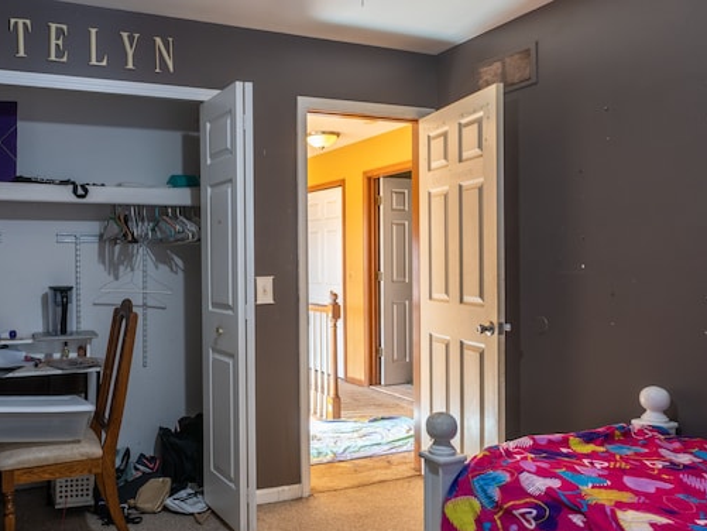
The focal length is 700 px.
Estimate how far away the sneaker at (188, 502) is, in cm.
341.7
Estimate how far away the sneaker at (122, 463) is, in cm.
371.1
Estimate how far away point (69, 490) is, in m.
3.387
